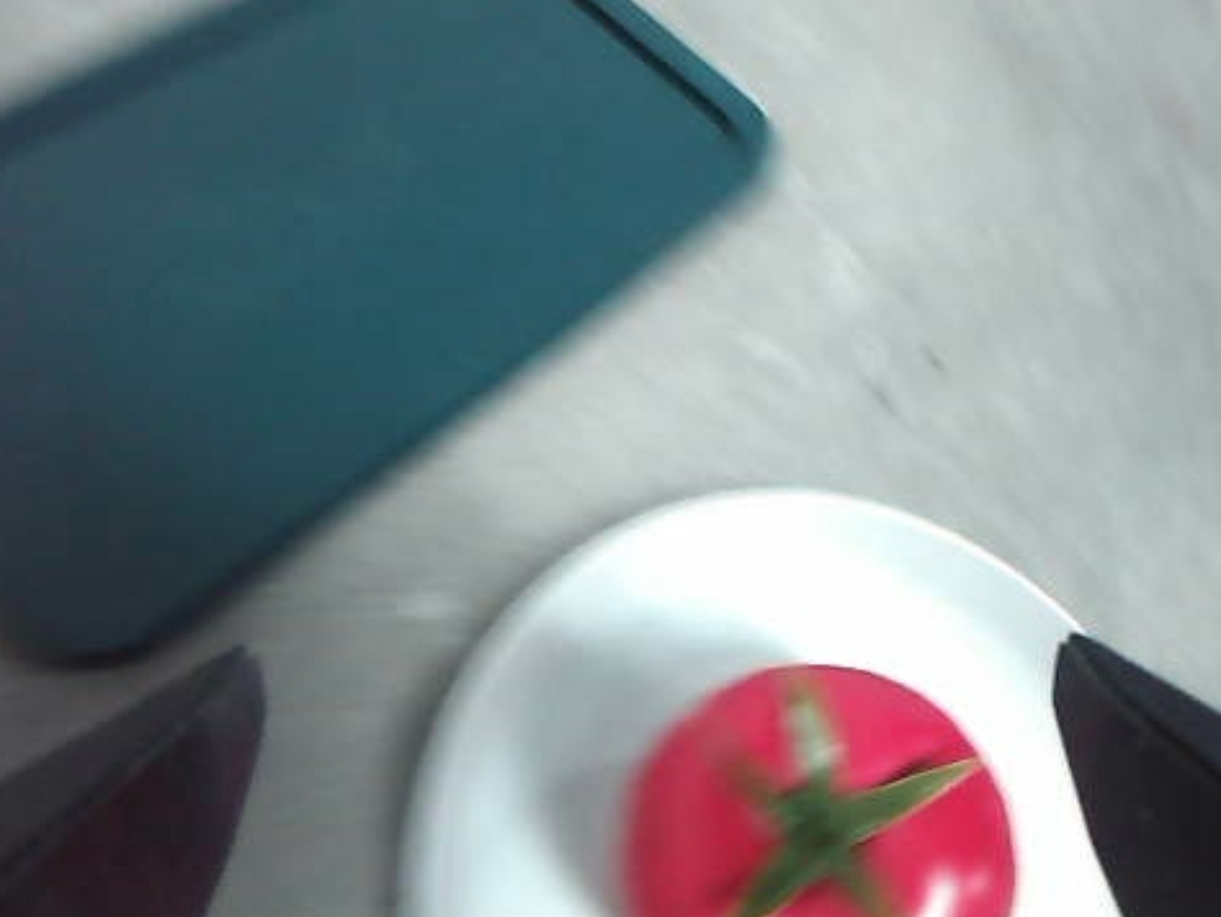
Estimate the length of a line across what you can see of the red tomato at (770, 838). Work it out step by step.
Physical span ≈ 7.6 cm
Endpoints: (627, 838), (1008, 838)
Apparent span = 1008 - 627 = 381 px
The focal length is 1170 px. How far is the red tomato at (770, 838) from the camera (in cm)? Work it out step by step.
Distance = focal length × physical span / apparent span = 1170 × 7.6 / 381 = 23.3 cm
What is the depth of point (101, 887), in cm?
9.4
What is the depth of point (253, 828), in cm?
26.4
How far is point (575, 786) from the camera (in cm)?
27.6
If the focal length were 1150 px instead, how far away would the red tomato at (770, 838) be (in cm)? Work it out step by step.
Distance = focal length × physical span / apparent span = 1150 × 7.6 / 381 = 22.9 cm
